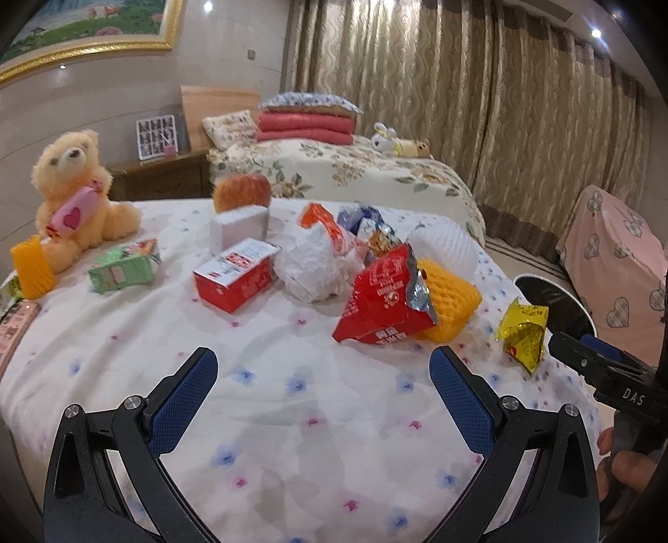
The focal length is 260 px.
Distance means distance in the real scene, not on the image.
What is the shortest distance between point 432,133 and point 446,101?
31.4 cm

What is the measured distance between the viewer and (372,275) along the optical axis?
0.18 m

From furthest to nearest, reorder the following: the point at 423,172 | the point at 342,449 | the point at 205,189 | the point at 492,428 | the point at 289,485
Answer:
the point at 205,189
the point at 423,172
the point at 342,449
the point at 289,485
the point at 492,428

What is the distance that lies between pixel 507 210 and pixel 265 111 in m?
1.94

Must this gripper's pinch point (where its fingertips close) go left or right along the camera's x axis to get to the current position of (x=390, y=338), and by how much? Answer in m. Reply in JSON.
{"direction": "right", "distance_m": 0.053}

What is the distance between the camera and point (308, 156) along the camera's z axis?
3.619 ft

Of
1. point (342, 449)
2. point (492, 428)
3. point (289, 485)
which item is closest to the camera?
point (492, 428)

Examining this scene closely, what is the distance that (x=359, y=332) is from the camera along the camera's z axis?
193 mm

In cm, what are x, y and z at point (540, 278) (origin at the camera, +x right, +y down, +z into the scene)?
(41.8, 0.7, 36.3)

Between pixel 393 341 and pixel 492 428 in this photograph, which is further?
pixel 393 341

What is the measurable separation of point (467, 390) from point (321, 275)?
0.561 ft

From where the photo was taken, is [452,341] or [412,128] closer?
[452,341]

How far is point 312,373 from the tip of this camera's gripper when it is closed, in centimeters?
5.7

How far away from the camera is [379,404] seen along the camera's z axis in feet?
0.51

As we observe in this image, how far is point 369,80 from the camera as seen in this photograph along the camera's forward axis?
1.67 meters

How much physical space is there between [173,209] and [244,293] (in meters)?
0.33

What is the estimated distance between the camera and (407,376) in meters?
0.18

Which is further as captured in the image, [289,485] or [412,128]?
[412,128]

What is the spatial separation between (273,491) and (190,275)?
229 millimetres

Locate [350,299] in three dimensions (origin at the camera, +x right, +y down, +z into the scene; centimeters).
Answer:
(2.1, 1.8, 18.8)

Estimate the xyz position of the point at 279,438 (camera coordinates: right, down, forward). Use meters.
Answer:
(-0.025, 0.098, 0.131)

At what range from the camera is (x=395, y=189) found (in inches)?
37.94

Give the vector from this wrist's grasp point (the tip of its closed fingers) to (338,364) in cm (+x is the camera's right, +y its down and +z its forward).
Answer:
(1.2, 3.2, 5.3)

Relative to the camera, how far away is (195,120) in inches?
48.31

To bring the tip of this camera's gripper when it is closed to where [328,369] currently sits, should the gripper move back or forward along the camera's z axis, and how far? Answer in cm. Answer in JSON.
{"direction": "forward", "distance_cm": 4.9}

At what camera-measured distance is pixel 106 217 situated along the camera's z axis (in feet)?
0.98

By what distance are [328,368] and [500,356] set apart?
16.3 centimetres
